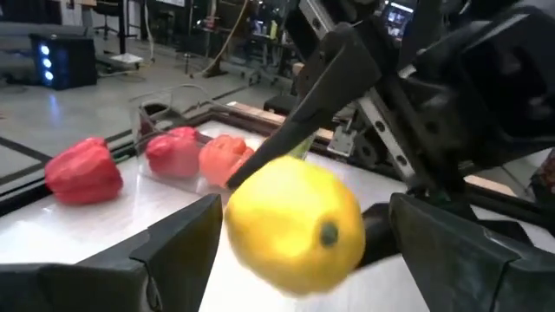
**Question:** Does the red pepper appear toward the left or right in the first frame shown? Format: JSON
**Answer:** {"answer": "left"}

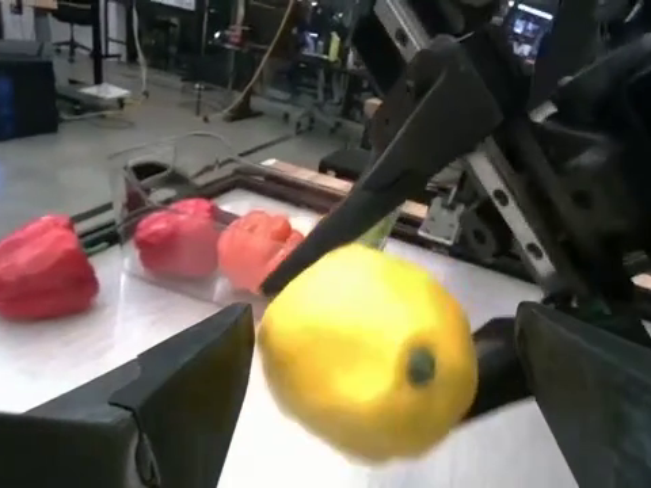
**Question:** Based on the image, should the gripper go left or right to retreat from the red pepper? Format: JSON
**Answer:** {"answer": "right"}

